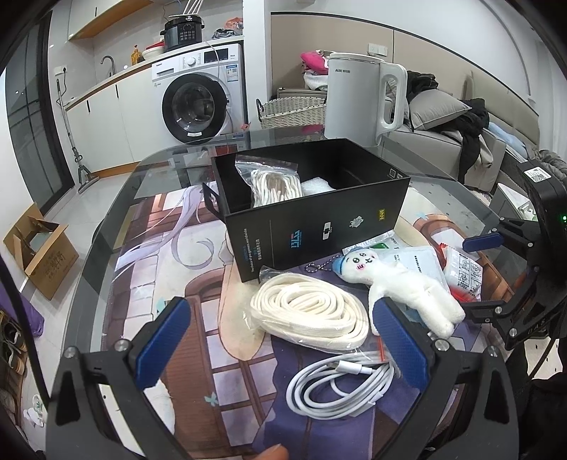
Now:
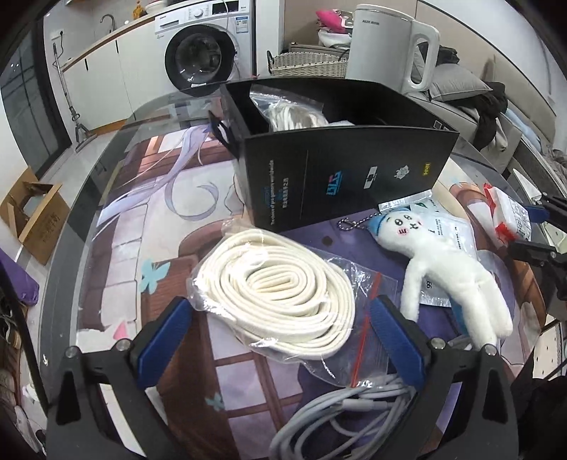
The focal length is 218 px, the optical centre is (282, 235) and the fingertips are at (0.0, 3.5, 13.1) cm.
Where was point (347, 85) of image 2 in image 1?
[317, 145]
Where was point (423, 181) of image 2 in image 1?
[382, 224]
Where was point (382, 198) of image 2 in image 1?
[343, 243]
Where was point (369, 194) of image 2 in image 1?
[330, 242]
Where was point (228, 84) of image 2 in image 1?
[217, 153]
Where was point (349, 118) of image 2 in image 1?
[320, 174]
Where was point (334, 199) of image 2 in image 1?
[300, 250]
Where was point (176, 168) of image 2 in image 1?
[179, 225]
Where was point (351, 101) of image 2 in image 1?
[322, 158]
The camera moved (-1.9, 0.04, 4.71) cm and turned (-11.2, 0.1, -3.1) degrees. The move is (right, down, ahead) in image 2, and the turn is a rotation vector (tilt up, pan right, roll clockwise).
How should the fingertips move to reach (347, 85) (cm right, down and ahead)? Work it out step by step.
Same point in image 1: (317, 145)
Lens distortion: too large to triangulate
Estimated depth ≈ 18.1 cm
Right of the camera ≈ 6.8 cm
Down from the camera ≈ -15.7 cm
Offset = (right, down, depth) − fingertips = (6.8, -15.7, 18.1) − (0.0, 3.5, 13.1) = (6.8, -19.2, 5.0) cm
Between the fingers? no
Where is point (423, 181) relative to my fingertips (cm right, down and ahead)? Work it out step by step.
Same point in image 1: (382, 224)
Lens distortion: too large to triangulate
Estimated depth ≈ 15.8 cm
Right of the camera ≈ 12.4 cm
Down from the camera ≈ -4.8 cm
Offset = (right, down, depth) − fingertips = (12.4, -4.8, 15.8) − (0.0, 3.5, 13.1) = (12.4, -8.3, 2.7) cm
Between the fingers? no
